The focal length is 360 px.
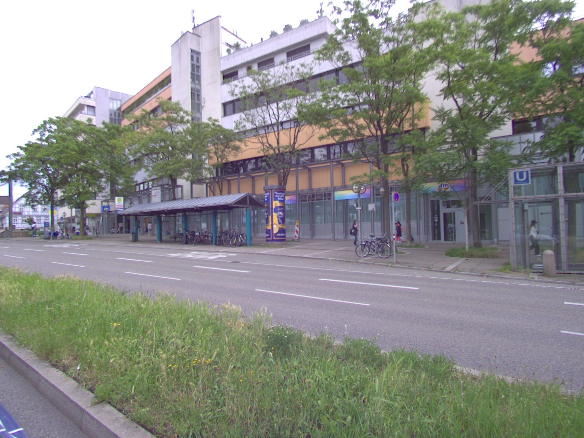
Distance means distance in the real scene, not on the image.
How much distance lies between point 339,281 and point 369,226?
67.4 ft

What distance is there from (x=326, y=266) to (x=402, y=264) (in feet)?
10.3

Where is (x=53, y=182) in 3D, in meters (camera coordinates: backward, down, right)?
(-43.37, -4.37, -29.30)

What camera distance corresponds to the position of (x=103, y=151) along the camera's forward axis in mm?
37776

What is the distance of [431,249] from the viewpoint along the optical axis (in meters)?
22.5

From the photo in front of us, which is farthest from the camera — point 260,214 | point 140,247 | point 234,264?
point 260,214

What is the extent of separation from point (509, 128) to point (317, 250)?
57.7 feet

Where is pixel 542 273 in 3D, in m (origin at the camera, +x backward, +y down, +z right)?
(-12.25, 1.71, 8.13)

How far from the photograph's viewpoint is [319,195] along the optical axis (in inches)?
1301

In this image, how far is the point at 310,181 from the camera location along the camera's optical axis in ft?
110

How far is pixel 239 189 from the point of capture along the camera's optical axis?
3519 centimetres

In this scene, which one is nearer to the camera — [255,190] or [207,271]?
[207,271]

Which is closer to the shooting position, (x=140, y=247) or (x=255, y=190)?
(x=140, y=247)

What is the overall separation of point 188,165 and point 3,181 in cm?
2704

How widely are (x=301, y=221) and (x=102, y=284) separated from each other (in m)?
25.6

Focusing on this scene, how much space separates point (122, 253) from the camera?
23.3 metres

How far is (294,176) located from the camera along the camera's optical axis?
114 feet

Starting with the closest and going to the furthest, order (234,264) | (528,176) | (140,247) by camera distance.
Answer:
(528,176), (234,264), (140,247)

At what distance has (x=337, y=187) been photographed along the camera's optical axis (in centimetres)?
3239

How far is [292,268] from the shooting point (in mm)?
15052

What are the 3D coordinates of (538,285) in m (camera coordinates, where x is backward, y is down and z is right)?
(-10.61, 1.83, 6.94)

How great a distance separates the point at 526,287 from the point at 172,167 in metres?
26.5

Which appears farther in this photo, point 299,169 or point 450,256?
point 299,169
